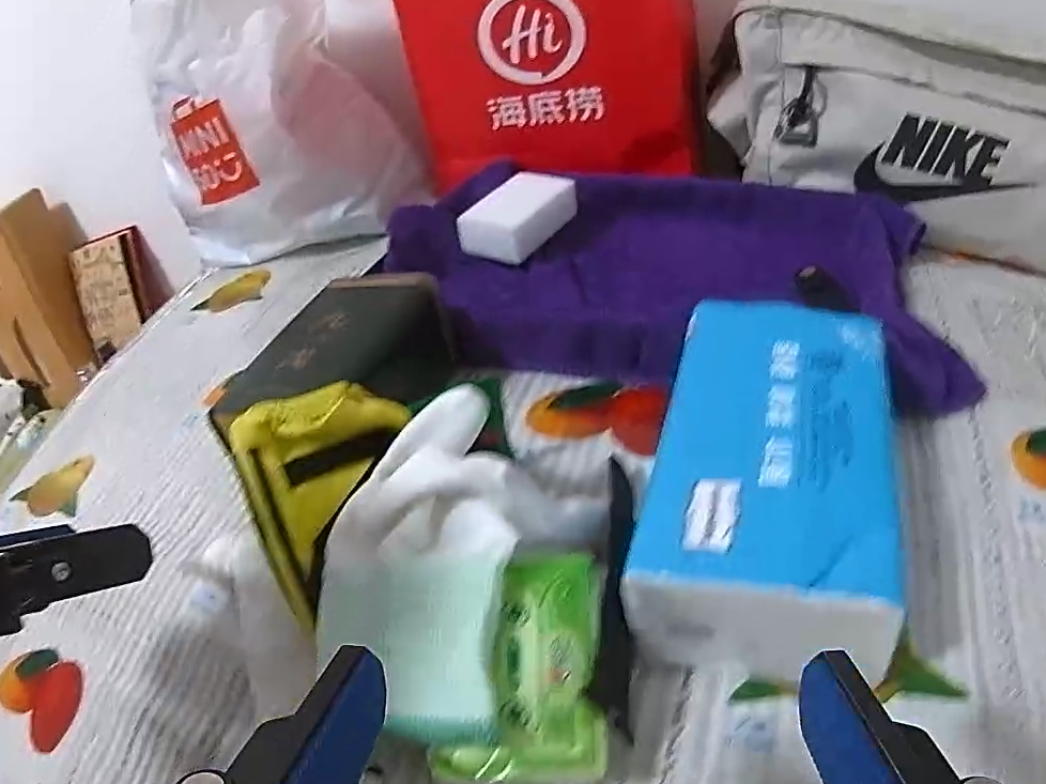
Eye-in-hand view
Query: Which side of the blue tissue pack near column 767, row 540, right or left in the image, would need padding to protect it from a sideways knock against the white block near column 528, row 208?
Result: left
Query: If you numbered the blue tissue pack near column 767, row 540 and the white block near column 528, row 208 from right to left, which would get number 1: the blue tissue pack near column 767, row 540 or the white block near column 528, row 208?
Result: the blue tissue pack
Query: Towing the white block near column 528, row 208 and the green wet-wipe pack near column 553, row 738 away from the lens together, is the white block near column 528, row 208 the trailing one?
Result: no
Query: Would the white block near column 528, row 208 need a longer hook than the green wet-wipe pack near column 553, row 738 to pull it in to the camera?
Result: yes
